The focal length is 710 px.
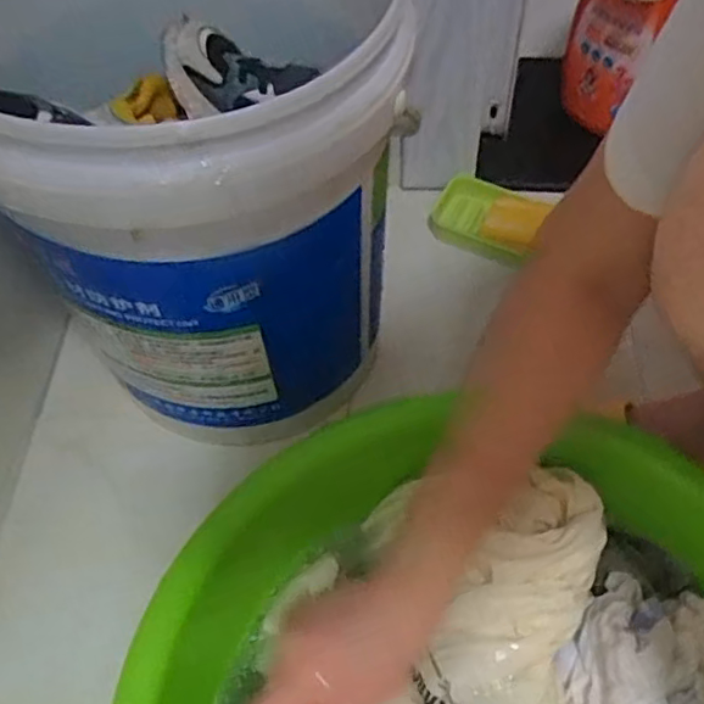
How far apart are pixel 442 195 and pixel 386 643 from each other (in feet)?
1.774

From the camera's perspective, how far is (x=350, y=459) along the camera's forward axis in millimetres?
498

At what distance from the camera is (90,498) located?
65.7cm

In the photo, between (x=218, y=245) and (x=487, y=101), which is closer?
(x=218, y=245)

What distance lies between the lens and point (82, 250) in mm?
452

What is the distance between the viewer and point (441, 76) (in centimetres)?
75.2

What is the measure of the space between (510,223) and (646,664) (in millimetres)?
501

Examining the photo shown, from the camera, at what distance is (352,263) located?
0.548m

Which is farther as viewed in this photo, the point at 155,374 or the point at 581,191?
the point at 155,374

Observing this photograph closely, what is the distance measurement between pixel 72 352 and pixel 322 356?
26.3cm

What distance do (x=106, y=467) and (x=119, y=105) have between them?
314 mm

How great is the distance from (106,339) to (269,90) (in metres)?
0.220

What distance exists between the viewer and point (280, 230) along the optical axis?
17.76 inches

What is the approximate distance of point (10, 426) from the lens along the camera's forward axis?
0.623 metres

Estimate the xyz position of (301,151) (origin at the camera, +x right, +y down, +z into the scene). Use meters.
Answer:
(-0.026, -0.107, 0.401)

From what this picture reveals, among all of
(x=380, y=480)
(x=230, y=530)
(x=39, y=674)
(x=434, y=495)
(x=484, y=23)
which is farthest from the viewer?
(x=484, y=23)

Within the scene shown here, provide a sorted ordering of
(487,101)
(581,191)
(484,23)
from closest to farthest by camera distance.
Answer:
(581,191) < (484,23) < (487,101)

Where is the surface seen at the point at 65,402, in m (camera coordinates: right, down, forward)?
(-0.263, 0.049, 0.692)

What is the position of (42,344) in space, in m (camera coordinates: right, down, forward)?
(-0.250, -0.004, 0.615)

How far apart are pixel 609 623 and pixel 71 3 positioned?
1.948 ft

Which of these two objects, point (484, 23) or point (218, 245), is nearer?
point (218, 245)

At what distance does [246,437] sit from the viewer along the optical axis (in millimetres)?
676

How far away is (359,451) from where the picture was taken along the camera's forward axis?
0.499 metres
